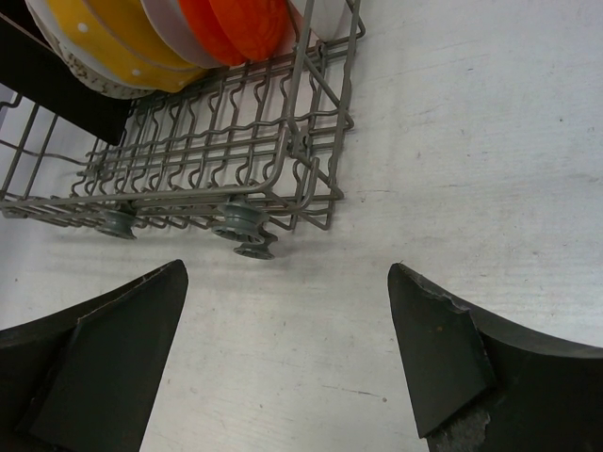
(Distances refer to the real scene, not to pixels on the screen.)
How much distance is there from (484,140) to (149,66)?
273 mm

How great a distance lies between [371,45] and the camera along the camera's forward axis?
0.300 meters

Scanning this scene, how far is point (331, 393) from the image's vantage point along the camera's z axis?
23.7 centimetres

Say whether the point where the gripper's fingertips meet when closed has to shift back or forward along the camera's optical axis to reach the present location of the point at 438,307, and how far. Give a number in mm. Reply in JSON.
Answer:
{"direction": "back", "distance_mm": 52}

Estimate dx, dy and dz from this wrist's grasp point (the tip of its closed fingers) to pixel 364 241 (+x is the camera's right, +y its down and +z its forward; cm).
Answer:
(4.9, -1.0, 10.5)

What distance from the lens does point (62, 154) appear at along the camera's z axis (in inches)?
20.77

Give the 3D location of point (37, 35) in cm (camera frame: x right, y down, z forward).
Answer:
(-23.8, -17.7, 32.9)

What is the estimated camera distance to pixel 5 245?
54.3cm

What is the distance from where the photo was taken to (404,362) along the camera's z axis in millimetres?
128

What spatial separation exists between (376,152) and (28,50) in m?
0.324

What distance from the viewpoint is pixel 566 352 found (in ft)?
0.203

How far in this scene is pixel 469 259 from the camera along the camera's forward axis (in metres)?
0.218

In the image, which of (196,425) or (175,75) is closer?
(196,425)

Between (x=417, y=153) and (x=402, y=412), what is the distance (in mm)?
165

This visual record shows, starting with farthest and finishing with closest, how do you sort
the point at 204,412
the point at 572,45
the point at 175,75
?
1. the point at 175,75
2. the point at 204,412
3. the point at 572,45

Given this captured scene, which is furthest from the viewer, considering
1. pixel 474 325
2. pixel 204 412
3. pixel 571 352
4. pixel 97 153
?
pixel 97 153

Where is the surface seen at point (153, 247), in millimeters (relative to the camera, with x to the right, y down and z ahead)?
(-148, 16, 367)

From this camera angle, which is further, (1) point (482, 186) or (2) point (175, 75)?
(2) point (175, 75)

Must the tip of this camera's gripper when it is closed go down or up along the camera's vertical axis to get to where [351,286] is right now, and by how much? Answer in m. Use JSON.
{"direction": "down", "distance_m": 0.021}

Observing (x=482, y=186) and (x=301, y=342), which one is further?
(x=301, y=342)

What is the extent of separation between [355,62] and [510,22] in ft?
0.367

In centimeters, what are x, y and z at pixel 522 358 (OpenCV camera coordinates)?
(3.7, 2.1, 6.1)

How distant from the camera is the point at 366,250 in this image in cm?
25.2

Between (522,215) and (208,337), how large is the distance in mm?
241

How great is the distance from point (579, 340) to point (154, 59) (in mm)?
359

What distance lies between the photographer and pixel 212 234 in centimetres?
33.1

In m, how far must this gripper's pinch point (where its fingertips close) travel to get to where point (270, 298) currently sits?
0.137
